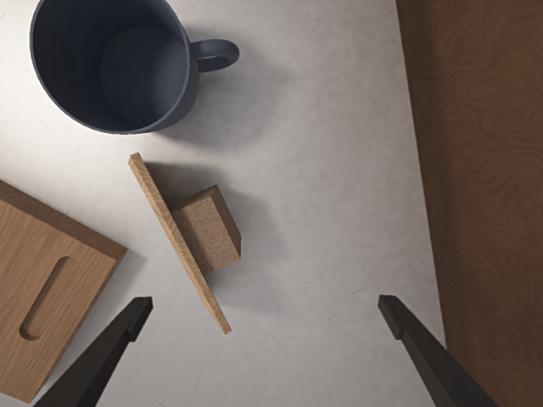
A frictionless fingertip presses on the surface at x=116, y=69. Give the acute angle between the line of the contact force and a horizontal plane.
Approximately 90 deg.
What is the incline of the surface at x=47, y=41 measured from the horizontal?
Approximately 89 deg.
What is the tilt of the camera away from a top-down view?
Approximately 14 deg.
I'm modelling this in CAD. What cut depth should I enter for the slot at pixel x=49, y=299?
Approximately 6 mm.
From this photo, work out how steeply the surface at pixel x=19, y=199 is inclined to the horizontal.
Approximately 90 deg.
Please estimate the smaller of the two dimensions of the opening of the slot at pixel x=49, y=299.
Approximately 19 mm.
